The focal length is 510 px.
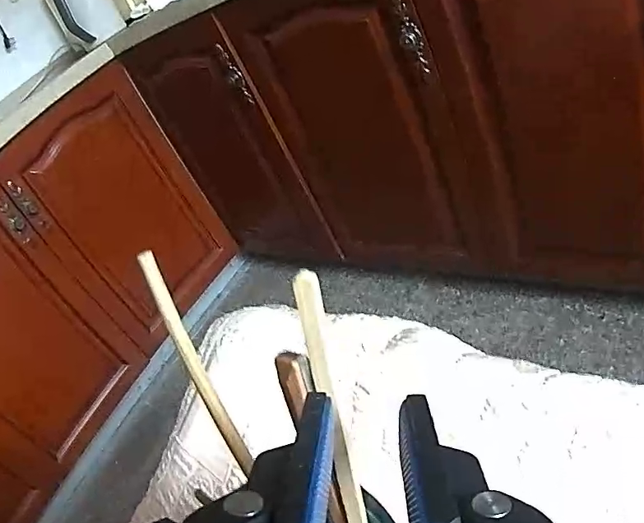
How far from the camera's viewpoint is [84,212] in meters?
1.098

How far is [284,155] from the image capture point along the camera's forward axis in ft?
3.508

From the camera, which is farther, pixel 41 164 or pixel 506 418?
pixel 41 164

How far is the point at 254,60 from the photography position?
0.910 m

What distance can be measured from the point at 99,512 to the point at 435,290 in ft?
3.261

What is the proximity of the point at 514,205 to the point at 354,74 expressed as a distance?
0.363 m

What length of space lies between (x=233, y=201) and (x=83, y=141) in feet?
1.406

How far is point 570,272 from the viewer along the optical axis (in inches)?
34.78

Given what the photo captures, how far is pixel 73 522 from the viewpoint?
1061 millimetres

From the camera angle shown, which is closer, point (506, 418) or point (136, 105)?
point (506, 418)

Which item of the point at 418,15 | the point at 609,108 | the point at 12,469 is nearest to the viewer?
the point at 609,108

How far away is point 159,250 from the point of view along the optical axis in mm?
1274

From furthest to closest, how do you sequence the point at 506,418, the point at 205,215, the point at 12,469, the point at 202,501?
the point at 205,215
the point at 12,469
the point at 202,501
the point at 506,418

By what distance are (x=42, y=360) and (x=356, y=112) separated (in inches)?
34.82

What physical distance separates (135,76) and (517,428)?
3.874ft

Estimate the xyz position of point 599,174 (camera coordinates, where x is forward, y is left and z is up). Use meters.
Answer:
(0.700, -0.433, 0.140)

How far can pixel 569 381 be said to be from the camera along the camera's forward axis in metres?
0.243

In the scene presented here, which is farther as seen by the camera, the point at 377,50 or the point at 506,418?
the point at 377,50

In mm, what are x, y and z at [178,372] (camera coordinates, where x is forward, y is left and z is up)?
(1315, 392, -298)

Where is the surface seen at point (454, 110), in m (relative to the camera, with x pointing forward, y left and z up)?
(0.772, -0.211, 0.245)

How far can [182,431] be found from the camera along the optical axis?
37.7cm

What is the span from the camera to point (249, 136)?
107.9 cm

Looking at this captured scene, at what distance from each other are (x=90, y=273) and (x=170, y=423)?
419mm
